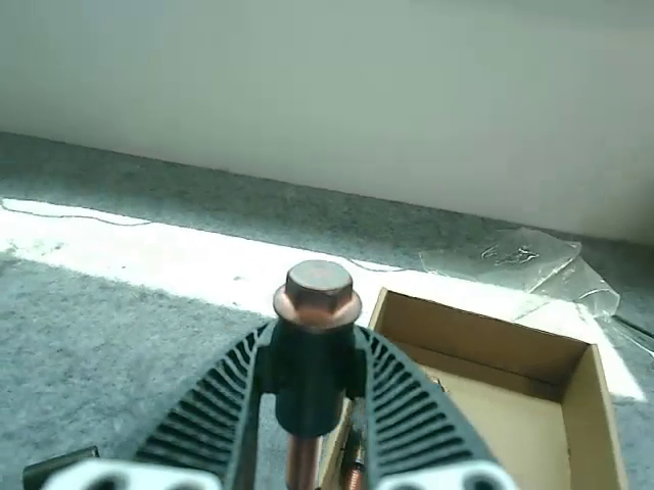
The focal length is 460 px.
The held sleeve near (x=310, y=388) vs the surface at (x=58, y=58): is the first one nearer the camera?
yes

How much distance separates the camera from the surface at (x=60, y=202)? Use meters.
roughly 0.455 meters

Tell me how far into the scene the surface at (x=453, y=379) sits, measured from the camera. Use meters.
roughly 0.336 meters

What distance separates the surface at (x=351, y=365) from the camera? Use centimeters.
roughly 11.2 centimeters

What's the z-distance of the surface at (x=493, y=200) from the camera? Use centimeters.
roughly 51.2 centimeters

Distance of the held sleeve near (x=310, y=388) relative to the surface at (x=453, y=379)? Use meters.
roughly 0.254 meters

